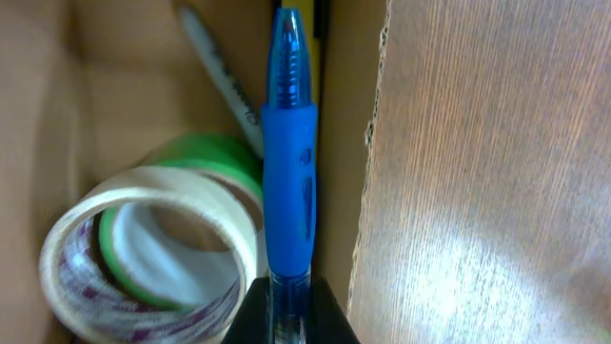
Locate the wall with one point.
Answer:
(363, 111)

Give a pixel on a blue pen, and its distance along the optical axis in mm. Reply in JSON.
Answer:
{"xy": [290, 185], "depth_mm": 82}

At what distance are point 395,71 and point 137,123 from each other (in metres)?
0.152

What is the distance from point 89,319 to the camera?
0.529 ft

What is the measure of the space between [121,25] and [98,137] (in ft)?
0.211

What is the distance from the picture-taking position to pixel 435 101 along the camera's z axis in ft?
0.681

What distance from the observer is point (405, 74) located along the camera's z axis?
0.656 feet

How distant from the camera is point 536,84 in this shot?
0.690 ft

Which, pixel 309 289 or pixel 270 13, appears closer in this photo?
pixel 309 289

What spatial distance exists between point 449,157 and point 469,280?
104 mm

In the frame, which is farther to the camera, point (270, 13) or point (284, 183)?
point (270, 13)

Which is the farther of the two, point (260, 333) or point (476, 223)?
point (476, 223)

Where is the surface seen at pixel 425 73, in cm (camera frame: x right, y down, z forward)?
(6.9, -5.7, 20.1)

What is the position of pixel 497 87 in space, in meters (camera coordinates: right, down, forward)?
(0.116, -0.051, 0.208)

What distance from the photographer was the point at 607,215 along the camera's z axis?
9.92 inches

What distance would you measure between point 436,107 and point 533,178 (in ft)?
0.298

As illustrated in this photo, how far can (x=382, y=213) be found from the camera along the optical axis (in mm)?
232

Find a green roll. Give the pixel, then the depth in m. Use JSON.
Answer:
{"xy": [211, 158], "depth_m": 0.162}

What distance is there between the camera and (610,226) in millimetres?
256

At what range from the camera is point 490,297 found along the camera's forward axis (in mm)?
270
